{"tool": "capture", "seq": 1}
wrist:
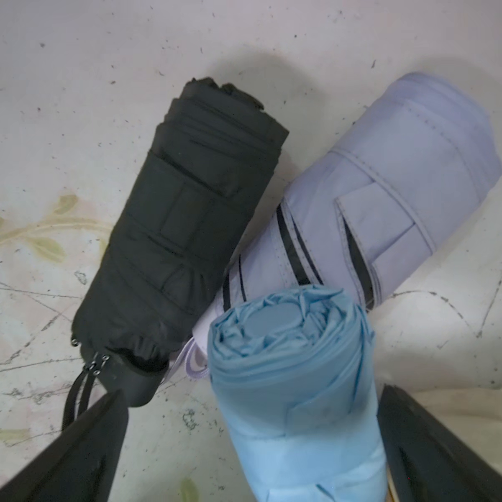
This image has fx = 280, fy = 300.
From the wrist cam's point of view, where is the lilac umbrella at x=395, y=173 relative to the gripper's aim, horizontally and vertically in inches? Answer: 2.3 inches to the right, 2.4 inches up
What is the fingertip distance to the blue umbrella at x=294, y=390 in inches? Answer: 0.7 inches
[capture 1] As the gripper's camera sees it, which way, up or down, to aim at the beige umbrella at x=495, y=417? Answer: down
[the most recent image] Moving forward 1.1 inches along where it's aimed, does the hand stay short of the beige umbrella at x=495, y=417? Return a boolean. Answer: false
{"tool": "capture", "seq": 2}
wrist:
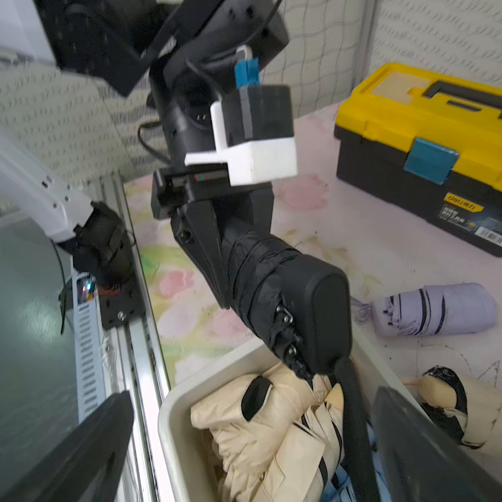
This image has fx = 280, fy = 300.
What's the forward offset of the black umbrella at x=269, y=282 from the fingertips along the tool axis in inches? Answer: 2.6 inches
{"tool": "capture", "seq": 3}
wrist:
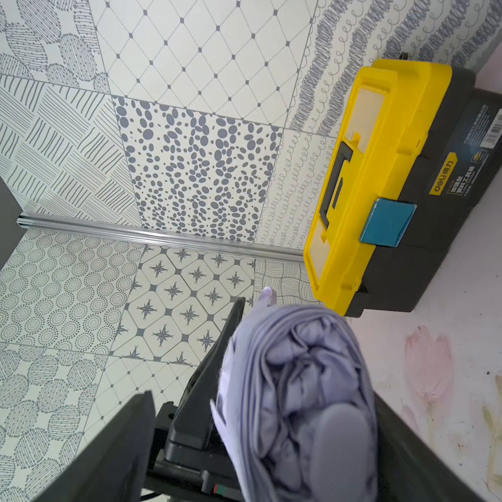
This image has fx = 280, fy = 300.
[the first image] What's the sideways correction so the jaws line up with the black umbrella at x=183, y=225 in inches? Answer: 1.2 inches to the left
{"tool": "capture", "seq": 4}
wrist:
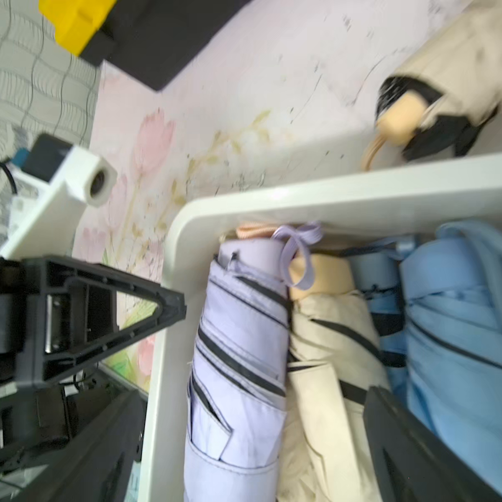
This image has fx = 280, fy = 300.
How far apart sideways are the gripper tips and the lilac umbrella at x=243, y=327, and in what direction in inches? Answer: 0.2 inches to the left
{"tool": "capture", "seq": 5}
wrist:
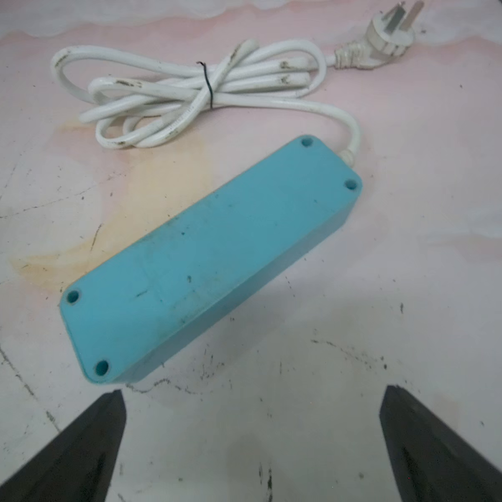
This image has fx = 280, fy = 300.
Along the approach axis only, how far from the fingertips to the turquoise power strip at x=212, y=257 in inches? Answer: 2.3 inches
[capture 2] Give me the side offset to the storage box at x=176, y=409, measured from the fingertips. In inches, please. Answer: 2.8 inches to the left
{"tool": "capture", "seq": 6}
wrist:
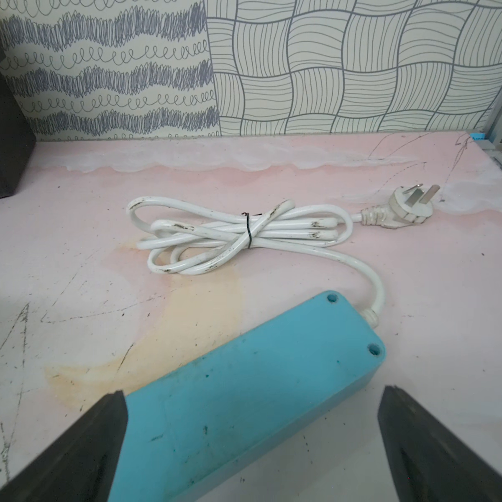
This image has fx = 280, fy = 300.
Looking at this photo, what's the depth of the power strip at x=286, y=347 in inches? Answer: 6.2 inches
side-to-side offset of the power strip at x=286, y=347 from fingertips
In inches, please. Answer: 0.8 inches to the right
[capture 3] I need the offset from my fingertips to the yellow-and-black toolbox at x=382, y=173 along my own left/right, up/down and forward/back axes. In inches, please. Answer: 6.6 inches to the right, 0.1 inches up, 11.9 inches forward
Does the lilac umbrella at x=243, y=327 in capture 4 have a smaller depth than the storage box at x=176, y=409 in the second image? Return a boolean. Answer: true
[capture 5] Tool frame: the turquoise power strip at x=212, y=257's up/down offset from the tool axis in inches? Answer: 0.8 inches up
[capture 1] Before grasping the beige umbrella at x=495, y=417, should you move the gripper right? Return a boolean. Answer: true
